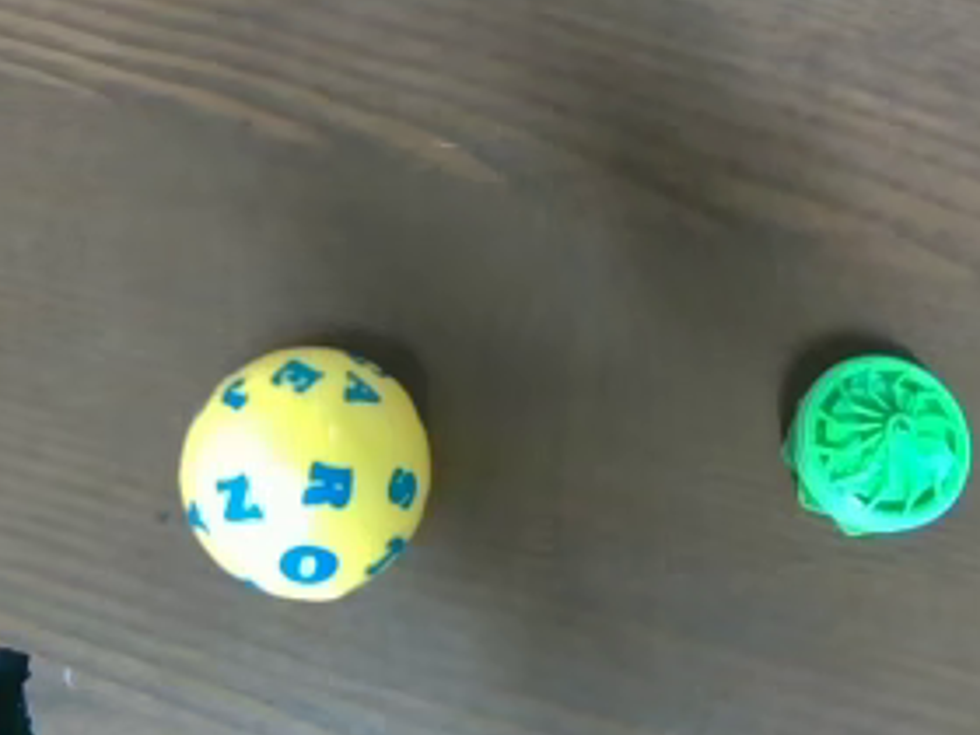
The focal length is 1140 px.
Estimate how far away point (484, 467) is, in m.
0.34
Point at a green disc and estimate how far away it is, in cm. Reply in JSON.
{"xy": [876, 442], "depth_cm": 32.6}
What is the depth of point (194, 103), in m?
0.38
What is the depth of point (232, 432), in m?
0.28
